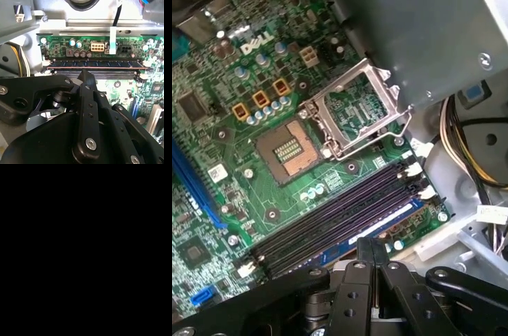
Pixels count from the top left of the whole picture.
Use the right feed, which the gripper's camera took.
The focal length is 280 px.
[request] How far back is the blue-white strip at [387, 223] relative to the surface at [380, 264], as seen by the camera (millimetres)? Tell me briefly.
[reply] About 74 millimeters further away.
[request] How much distance separates the camera from the green motherboard at [210, 140] (millimetres)? Tell me briefly.
[reply] It's about 224 millimeters away.
[request] In this picture, how far from the camera is the open processor socket at [350, 104] (millimetres)? Tell me briefly.
[reply] About 220 millimeters from the camera.
[request] please estimate depth for the surface at [181, 43]
I need it in millimetres. Tell me briefly.
[reply] 211 millimeters, roughly.
[request] Tell me the distance from the viewpoint to the surface at [444, 155]. I need it in millimetres. Tell me briefly.
[reply] I'd estimate 231 millimeters.
